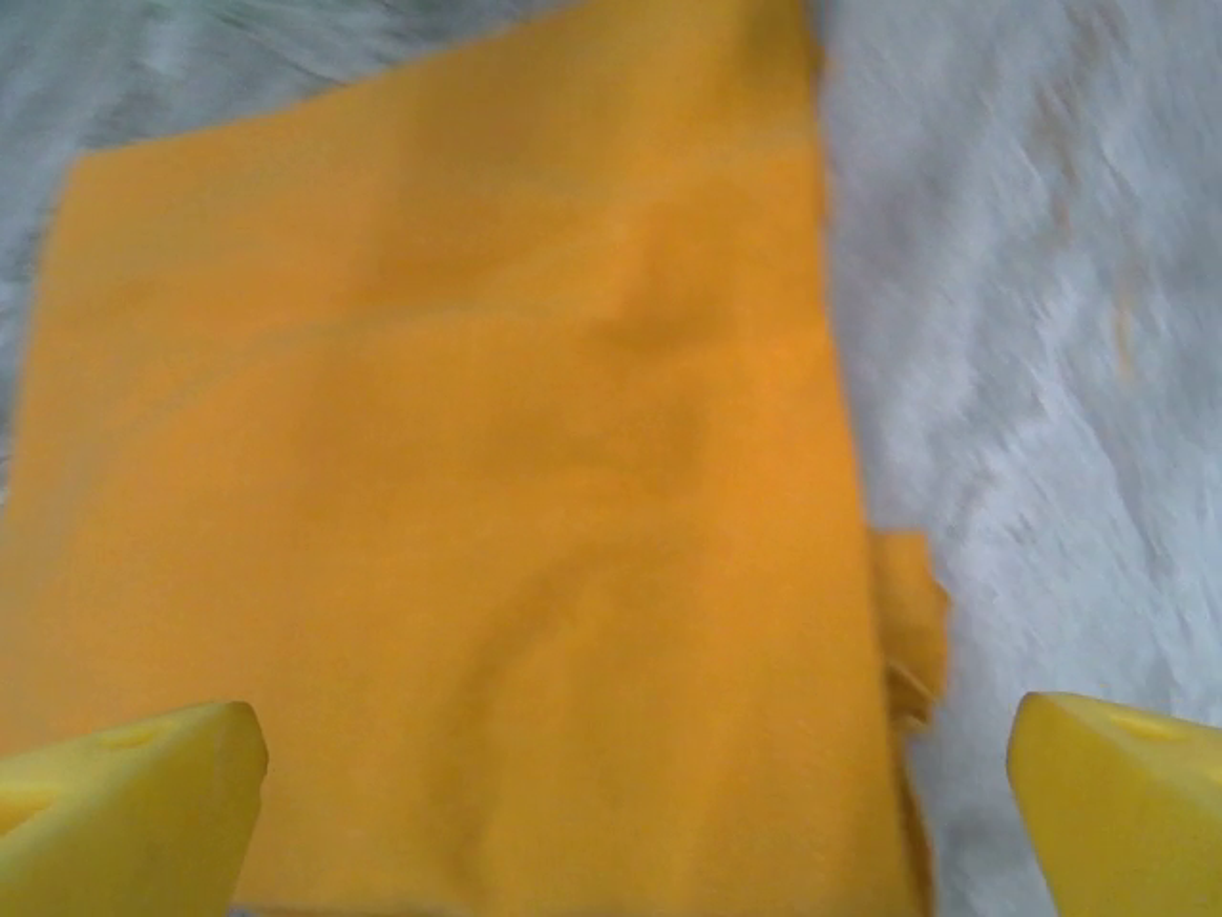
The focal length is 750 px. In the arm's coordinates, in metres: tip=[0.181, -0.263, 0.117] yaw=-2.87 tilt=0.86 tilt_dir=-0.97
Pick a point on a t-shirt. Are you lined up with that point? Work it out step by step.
T-shirt: pixel (478, 497)
Where the gripper would land if lowered straight down: (766, 741)
Offset right in the image ~ -0.075 m
Offset up in the image ~ 0.065 m
Image right, in the arm's axes = (cos(yaw), sin(yaw)) = (cos(-2.87), sin(-2.87)) = (-0.963, -0.268)
Image up, in the arm's axes = (-sin(yaw), cos(yaw)) = (0.268, -0.963)
Move = offset right * image right + offset up * image up = -0.075 * (-0.963, -0.268) + 0.065 * (0.268, -0.963) = (0.090, -0.042) m
Target = tip + move = (0.181, -0.263) + (0.090, -0.042) = (0.271, -0.305) m
Length of the move = sqrt(0.090**2 + (-0.042)**2) = 0.099 m
Lined up (within 0.02 m)? 0.099 >= 0.02, so no
